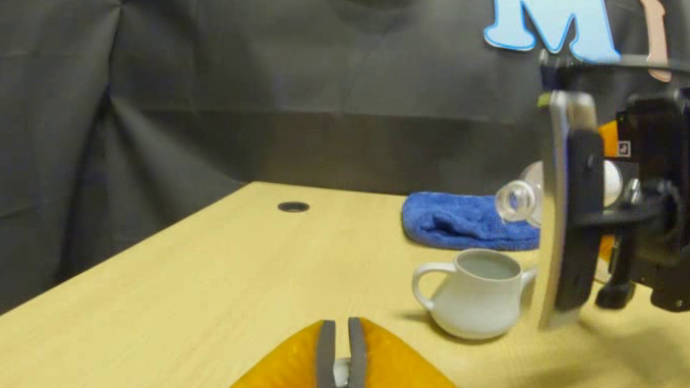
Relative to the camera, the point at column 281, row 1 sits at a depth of 582 mm.
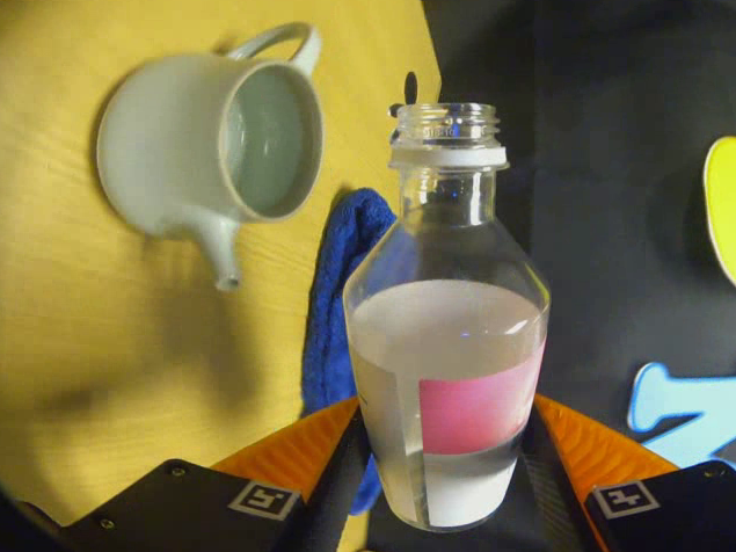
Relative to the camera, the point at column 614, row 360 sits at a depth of 371 mm.
